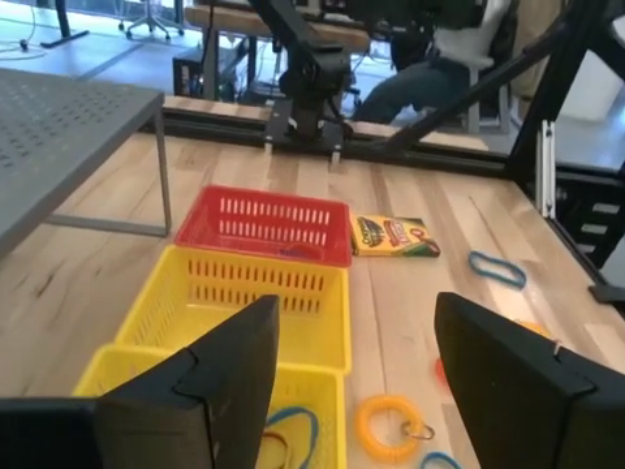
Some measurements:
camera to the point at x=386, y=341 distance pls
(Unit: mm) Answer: About 372 mm from the camera.
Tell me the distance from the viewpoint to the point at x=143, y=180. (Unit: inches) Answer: About 21.8 in from the camera.
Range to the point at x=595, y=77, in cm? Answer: Looks like 343.7 cm.
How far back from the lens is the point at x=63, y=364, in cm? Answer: 31.5 cm, roughly.
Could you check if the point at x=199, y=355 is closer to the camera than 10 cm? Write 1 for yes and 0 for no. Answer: 1
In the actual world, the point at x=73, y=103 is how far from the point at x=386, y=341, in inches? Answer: About 12.6 in, straight-line.
